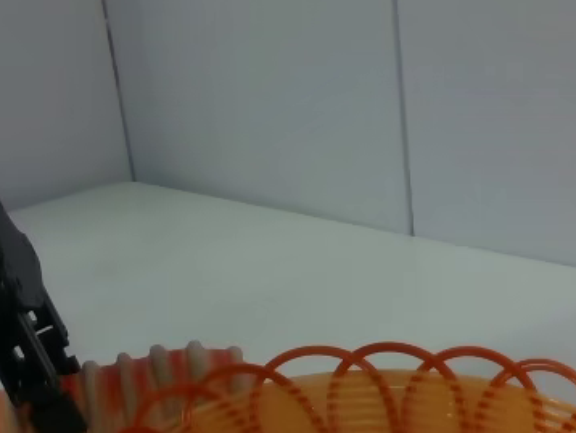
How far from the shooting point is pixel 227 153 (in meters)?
0.865

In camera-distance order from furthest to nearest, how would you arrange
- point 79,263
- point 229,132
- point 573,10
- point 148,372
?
point 229,132 > point 79,263 > point 573,10 > point 148,372

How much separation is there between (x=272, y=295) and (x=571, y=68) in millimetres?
222

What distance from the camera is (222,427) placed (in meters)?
0.378

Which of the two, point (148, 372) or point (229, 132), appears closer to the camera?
point (148, 372)

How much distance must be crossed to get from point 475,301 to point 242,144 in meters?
0.335

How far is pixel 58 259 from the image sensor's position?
0.753 meters

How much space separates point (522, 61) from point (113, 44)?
1.673 ft

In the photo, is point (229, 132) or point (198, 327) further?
point (229, 132)

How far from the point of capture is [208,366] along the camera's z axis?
0.428 meters

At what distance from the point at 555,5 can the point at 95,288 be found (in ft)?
1.146

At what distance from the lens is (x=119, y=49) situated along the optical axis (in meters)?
0.973

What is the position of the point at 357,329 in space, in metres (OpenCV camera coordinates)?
(0.039, 0.063, 0.544)

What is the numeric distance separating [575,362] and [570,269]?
0.133m

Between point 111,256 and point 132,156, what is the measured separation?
282 millimetres

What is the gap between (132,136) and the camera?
3.273ft

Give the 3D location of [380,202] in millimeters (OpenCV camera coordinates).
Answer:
(68, -11, 718)

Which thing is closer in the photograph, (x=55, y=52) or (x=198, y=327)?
(x=198, y=327)

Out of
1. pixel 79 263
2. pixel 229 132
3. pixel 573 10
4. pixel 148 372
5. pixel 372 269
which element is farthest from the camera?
pixel 229 132

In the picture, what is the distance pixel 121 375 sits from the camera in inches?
16.59

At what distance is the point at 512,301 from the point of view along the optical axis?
55.7cm

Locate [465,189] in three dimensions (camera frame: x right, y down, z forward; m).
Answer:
(0.117, -0.018, 0.649)

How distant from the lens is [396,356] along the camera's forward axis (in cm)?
50.2
